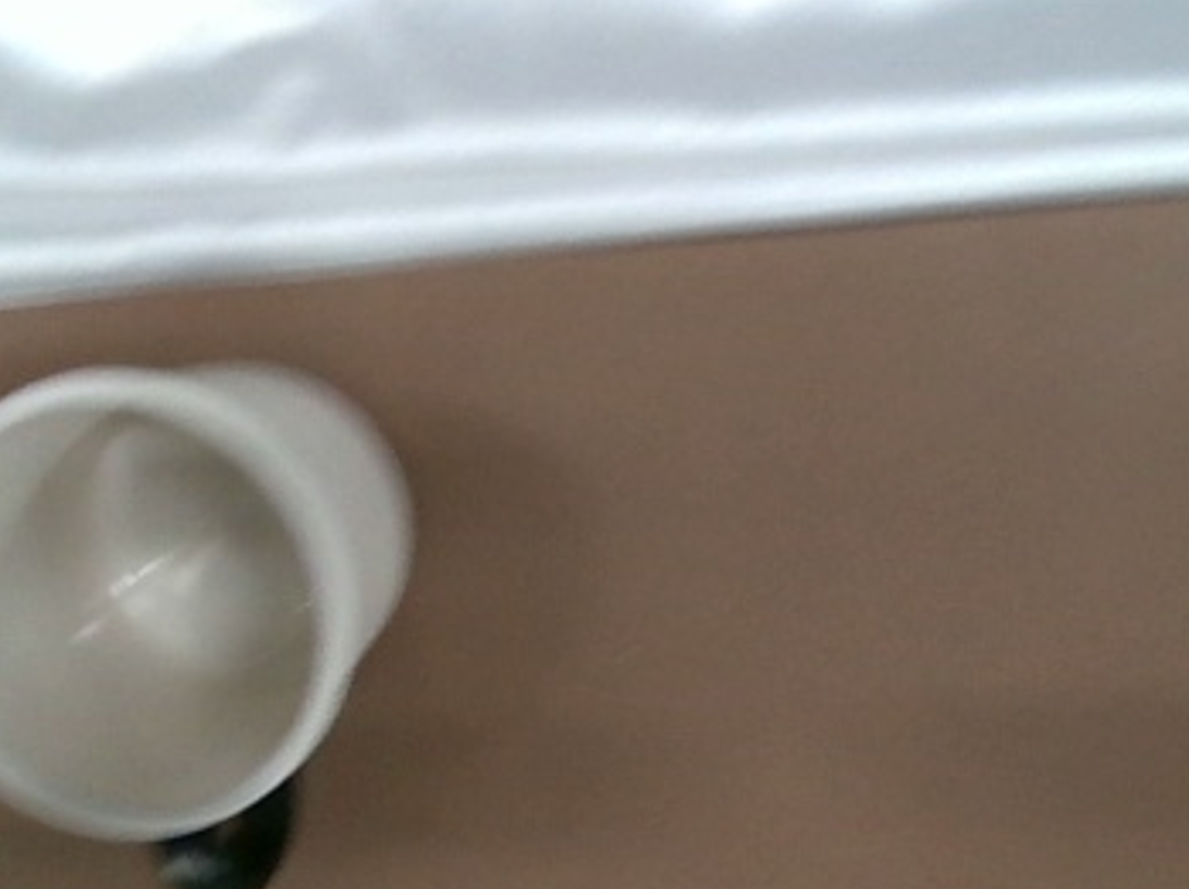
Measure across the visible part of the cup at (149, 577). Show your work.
Physical size ≈ 10.2 cm
Edges: (149, 372), (149, 839)
Apparent size = 839 - 372 = 467 px
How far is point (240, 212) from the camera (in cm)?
32.6
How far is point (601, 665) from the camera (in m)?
0.342
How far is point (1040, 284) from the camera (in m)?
0.316
